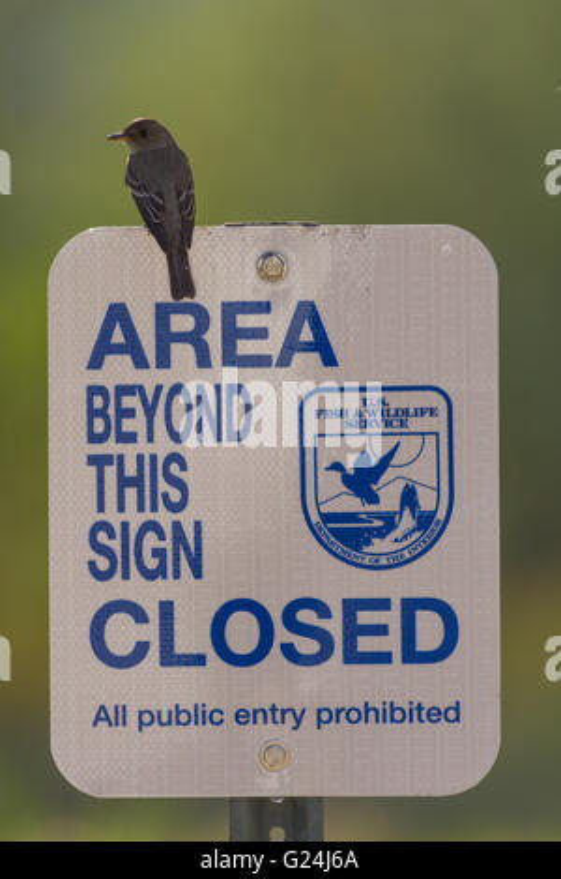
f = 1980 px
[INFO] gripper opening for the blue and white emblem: 0.1 m
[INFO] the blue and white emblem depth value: 1.2 m
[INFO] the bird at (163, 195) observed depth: 1.3 m
